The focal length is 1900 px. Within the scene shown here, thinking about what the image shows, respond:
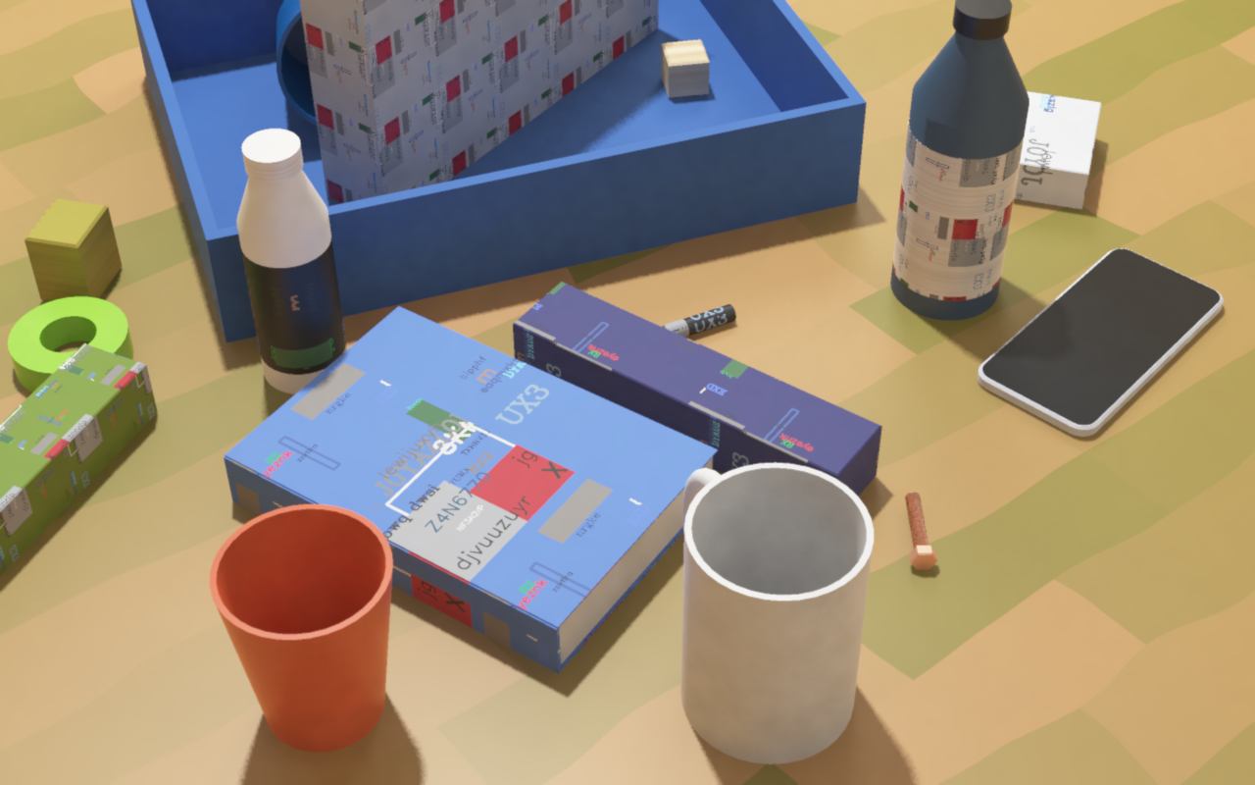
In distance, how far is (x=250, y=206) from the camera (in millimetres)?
993

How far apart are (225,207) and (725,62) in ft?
1.178

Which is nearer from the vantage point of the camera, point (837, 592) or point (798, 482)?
point (837, 592)

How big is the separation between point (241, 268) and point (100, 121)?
0.264 metres

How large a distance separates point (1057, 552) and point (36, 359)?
0.567 meters

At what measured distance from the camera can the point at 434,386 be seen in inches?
40.23

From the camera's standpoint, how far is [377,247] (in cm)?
109.3

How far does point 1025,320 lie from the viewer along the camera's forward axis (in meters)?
1.112

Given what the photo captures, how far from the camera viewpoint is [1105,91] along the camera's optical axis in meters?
1.288

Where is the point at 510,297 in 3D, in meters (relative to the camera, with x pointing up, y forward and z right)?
(0.056, 1.129, -0.070)

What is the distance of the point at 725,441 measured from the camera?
1.002 metres

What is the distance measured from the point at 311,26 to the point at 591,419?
0.302 metres

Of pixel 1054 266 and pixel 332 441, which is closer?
pixel 332 441

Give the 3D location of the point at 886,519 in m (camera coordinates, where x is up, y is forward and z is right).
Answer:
(-0.066, 0.994, 0.136)

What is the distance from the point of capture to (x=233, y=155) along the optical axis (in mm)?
1233

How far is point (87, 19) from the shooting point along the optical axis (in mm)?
1363

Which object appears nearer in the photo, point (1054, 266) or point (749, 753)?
point (749, 753)

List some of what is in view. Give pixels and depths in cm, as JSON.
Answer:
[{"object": "cup", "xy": [303, 594], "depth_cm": 89.7}, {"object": "battery", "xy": [703, 321], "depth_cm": 109.8}]
